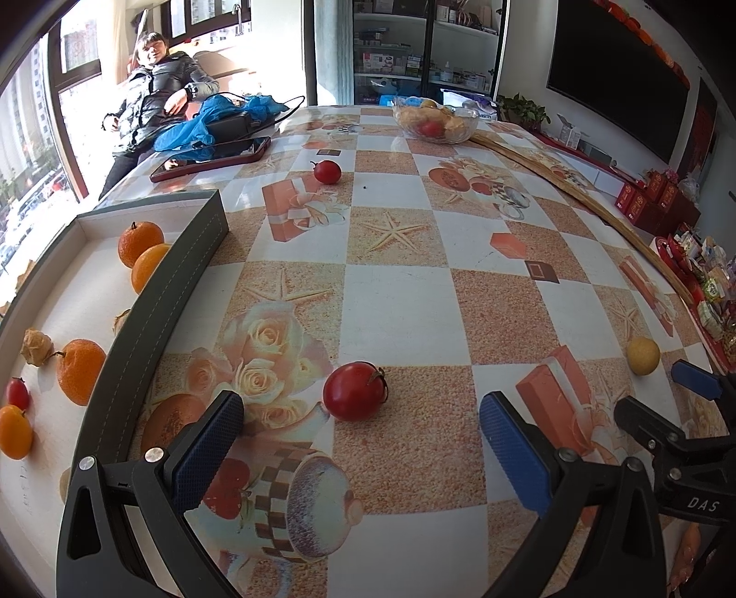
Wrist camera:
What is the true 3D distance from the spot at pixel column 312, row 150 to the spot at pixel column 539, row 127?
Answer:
219.0 cm
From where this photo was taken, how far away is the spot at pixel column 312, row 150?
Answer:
28.3 cm
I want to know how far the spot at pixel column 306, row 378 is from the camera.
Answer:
12.2 cm
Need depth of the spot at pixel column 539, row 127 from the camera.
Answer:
145.9 cm
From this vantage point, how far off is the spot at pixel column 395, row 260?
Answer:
17.0 cm
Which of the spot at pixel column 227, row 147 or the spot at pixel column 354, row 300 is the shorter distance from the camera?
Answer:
the spot at pixel column 354, row 300
